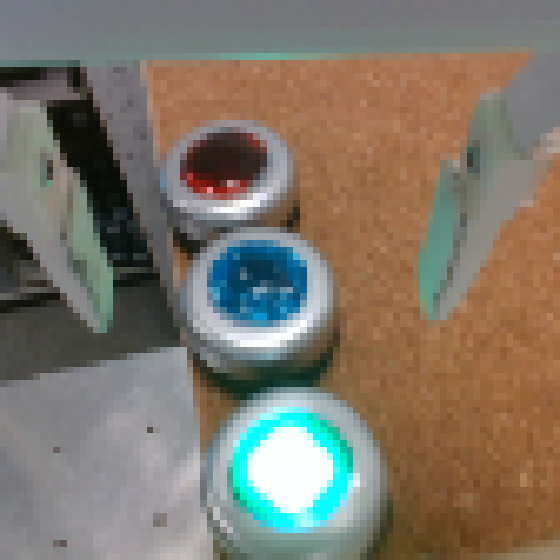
* **the point at (383,303) distance from viewpoint:** 0.334 m
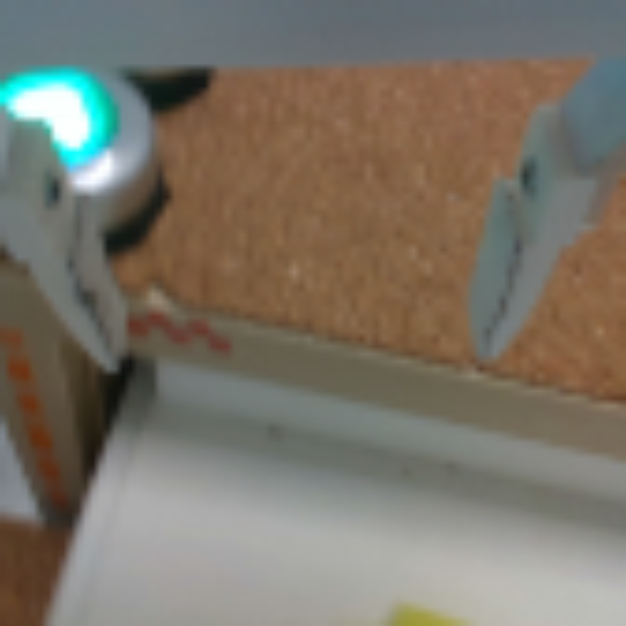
* **the point at (18,458) distance from viewpoint:** 0.404 m
